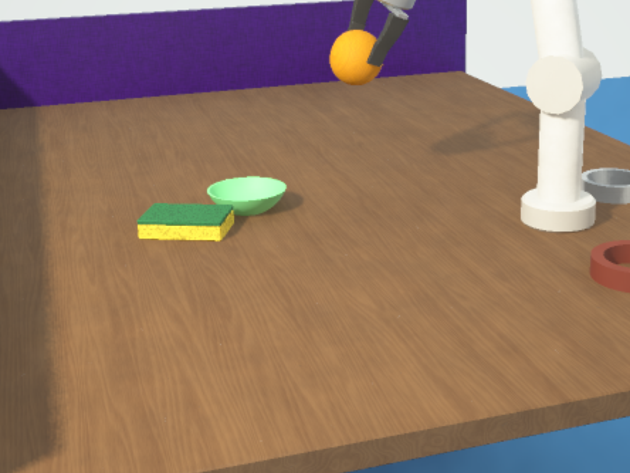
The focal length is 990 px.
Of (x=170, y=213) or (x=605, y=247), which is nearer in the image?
(x=605, y=247)

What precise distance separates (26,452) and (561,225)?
720 millimetres

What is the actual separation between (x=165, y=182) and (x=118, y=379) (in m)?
0.63

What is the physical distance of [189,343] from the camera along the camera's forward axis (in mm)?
1005

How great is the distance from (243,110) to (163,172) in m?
0.43

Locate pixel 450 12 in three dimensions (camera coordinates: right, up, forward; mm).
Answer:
(307, 509, 2231)

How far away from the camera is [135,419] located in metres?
0.87

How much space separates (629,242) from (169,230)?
0.57 m

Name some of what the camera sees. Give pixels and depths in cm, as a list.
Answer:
- bowl [247, 192]: 142.4 cm

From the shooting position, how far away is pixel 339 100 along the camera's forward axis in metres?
2.03

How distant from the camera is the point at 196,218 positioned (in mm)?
1284

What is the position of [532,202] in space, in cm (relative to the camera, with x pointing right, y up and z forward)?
(28.1, 4.4, 127.1)

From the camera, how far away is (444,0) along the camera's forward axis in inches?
87.33

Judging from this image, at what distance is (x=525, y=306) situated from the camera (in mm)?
1057

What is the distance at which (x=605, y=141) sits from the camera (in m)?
1.67

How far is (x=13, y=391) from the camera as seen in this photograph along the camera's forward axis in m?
0.93
